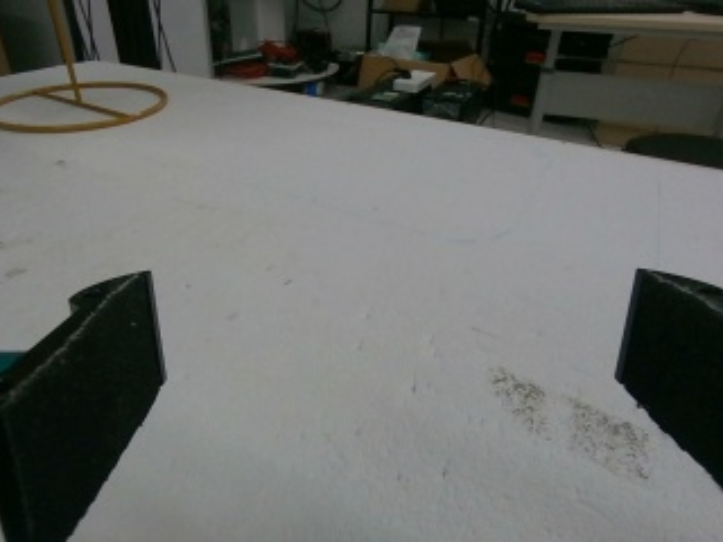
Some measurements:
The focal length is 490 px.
- depth of the point at (x=247, y=55): 262 centimeters
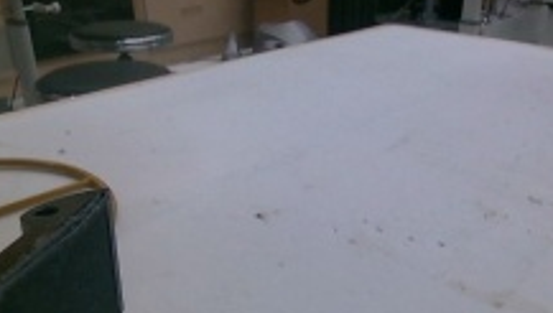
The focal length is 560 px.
- depth of the point at (x=202, y=141): 37 centimeters
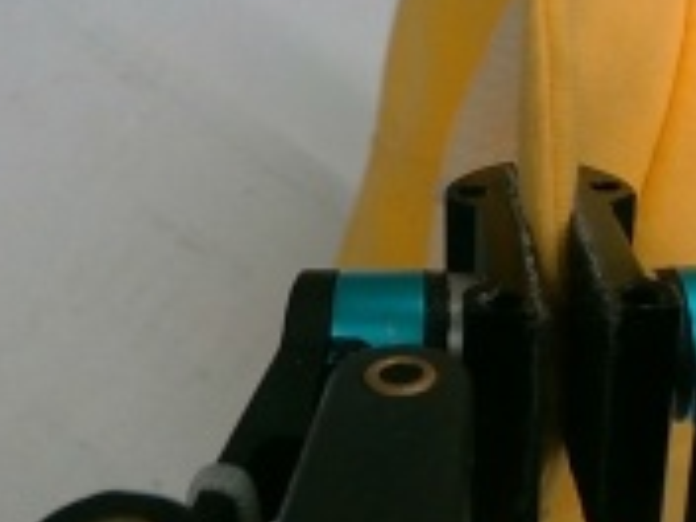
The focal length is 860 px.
- depth of the point at (x=357, y=385): 7 centimeters
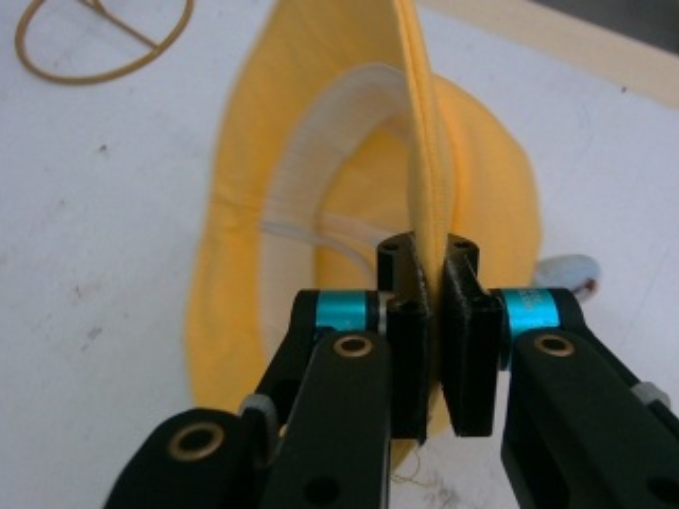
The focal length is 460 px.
- depth of the point at (x=618, y=283): 25 centimeters
